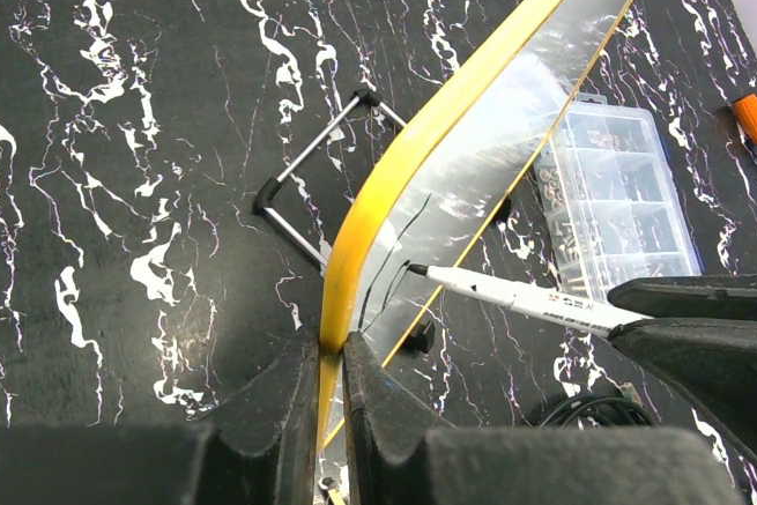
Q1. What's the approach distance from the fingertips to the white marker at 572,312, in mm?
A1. 11

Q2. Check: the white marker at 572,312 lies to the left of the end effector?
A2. nope

